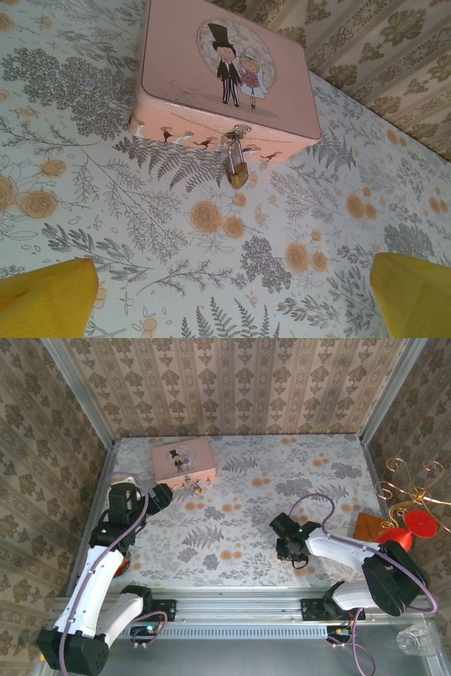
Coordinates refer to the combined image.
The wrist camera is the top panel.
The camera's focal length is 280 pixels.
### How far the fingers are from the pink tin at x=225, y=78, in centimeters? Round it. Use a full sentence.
From the fingertips, the distance to the pink tin at x=225, y=78 comes to 27 cm.

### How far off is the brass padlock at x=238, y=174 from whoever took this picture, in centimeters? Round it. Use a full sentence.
The brass padlock at x=238, y=174 sits 36 cm from the camera.

